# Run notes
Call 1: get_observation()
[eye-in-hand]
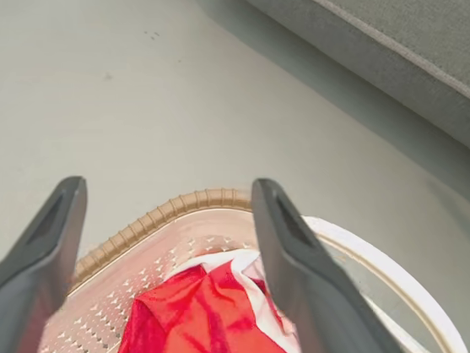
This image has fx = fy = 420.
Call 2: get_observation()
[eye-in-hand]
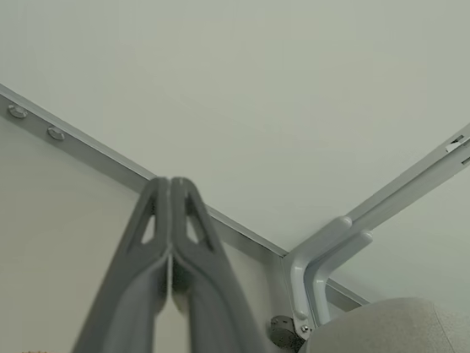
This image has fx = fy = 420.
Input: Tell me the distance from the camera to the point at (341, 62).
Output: Approximately 68.7 centimeters
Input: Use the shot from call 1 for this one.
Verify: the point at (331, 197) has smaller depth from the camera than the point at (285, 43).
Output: Yes
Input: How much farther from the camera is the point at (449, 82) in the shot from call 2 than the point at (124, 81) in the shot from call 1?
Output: 28.1 centimeters
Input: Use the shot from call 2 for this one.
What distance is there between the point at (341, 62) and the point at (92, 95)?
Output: Approximately 40.8 centimeters
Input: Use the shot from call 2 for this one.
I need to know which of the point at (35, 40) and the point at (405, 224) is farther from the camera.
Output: The point at (405, 224)
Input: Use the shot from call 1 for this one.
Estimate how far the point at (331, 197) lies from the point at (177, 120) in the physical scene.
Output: Approximately 16.8 centimeters
